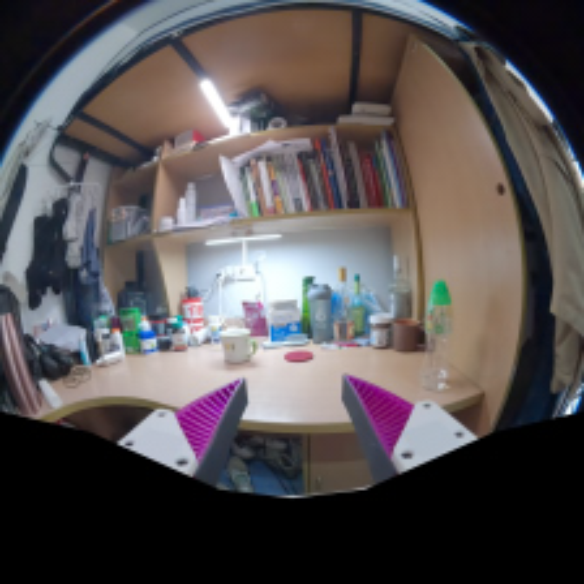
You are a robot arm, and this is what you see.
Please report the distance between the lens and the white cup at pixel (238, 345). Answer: approximately 659 mm
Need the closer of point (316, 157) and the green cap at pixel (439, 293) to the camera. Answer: the green cap at pixel (439, 293)
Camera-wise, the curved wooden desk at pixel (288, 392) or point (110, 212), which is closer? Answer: the curved wooden desk at pixel (288, 392)
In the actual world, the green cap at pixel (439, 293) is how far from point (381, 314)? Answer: approximately 376 mm
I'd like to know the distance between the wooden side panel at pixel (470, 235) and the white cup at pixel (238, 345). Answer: approximately 691 mm
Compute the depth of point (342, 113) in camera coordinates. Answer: approximately 730 mm
